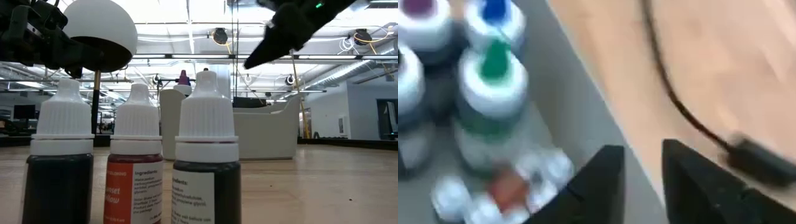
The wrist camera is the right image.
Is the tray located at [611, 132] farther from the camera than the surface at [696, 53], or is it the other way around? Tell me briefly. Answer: Farther: the surface at [696, 53]
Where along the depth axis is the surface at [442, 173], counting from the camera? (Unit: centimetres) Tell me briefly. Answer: Looks like 23.8 cm.
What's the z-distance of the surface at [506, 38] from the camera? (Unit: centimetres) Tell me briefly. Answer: Estimated at 18.0 cm.
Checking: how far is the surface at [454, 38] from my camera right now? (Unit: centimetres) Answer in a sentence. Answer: It's 19.6 cm away.
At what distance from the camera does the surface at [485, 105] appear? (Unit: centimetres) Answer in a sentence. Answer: I'd estimate 18.4 cm.
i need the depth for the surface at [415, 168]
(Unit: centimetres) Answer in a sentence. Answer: It's about 23.2 cm away.
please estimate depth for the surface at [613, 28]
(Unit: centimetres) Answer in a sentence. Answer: Its depth is about 34.6 cm.
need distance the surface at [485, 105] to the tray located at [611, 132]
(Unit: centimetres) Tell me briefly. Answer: Straight line: 6.6 cm.
